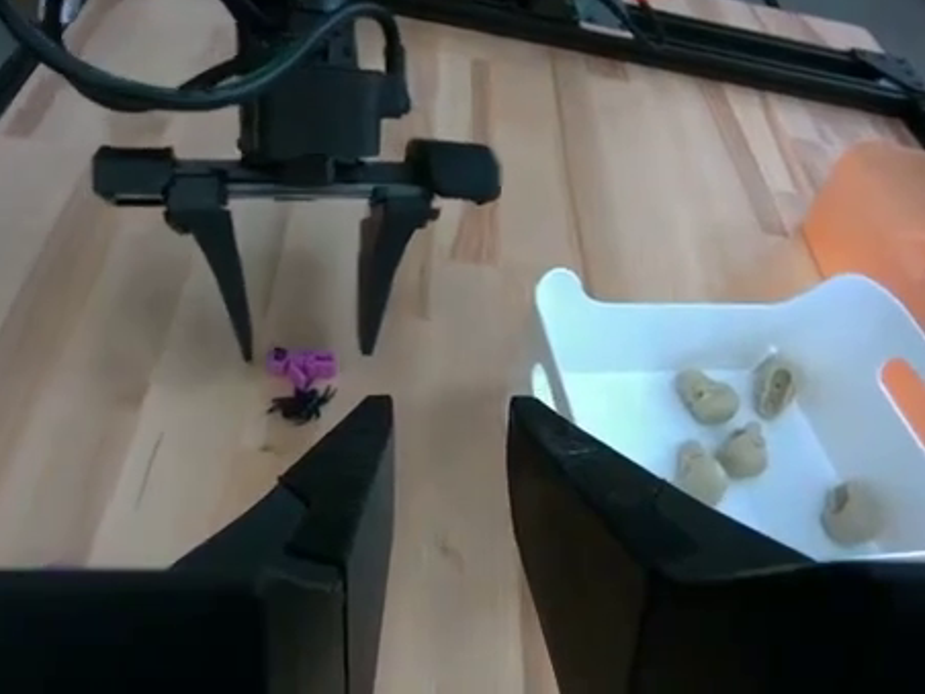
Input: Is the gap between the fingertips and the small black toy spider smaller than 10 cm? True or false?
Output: False
